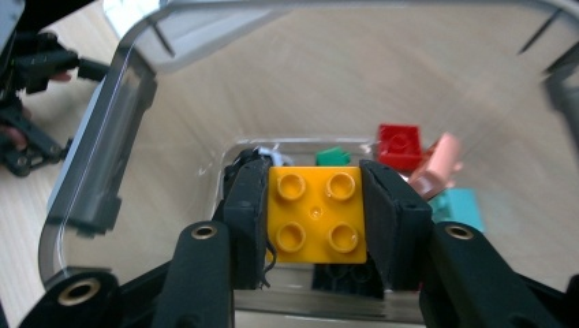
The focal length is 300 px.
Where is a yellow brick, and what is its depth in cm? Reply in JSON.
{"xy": [314, 194], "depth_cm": 9.7}
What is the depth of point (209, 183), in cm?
26.1
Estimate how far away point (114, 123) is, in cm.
14.9
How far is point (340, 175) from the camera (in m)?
0.10
